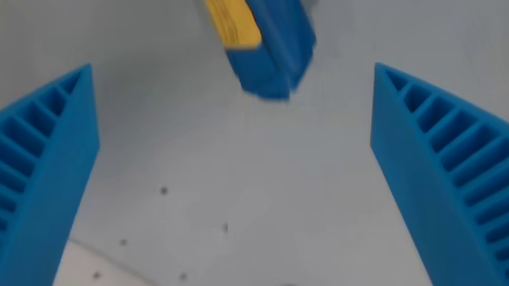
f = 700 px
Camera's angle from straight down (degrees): 30
